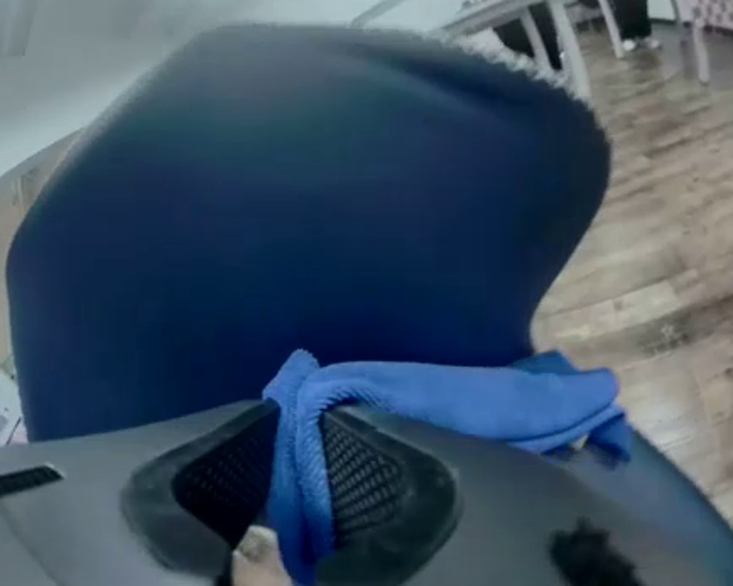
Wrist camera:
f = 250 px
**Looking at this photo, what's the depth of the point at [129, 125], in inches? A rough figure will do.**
3 inches.

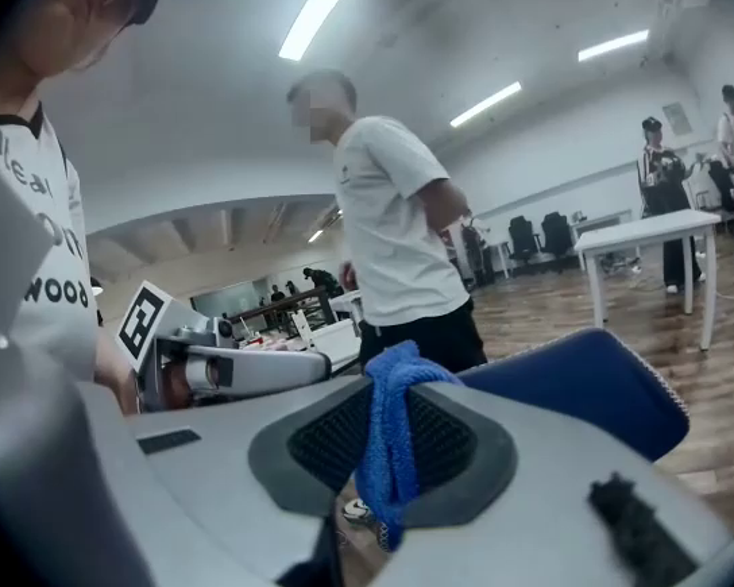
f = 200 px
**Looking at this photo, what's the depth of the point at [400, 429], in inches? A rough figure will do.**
4 inches.

